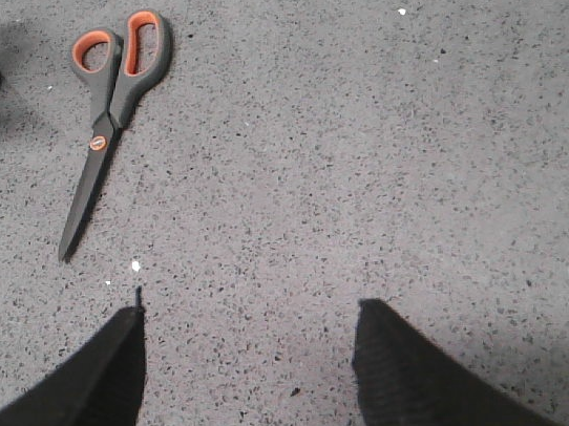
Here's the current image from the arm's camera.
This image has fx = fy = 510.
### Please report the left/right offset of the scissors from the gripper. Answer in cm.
9.0 cm to the left

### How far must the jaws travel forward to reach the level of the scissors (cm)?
26.3 cm

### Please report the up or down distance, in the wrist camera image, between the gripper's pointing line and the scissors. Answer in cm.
2.1 cm up

